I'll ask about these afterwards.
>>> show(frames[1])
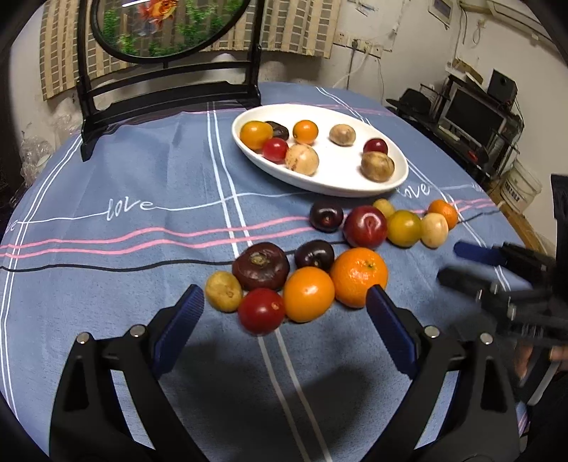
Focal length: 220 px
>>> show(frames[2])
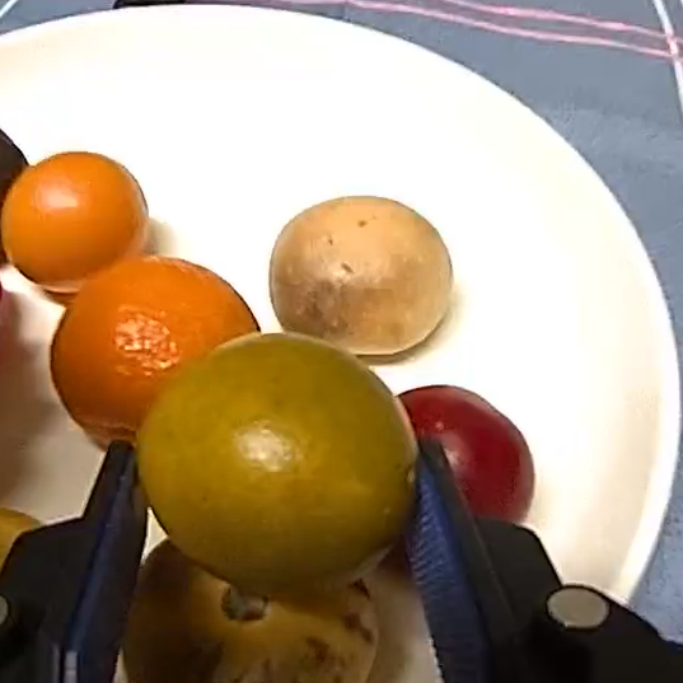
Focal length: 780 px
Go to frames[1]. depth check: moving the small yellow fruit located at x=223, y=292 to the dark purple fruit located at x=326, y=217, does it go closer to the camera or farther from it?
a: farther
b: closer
a

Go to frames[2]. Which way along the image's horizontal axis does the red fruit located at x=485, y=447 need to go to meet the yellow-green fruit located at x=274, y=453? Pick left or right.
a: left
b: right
a

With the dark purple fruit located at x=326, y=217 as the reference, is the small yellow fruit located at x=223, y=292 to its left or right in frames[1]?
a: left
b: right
a

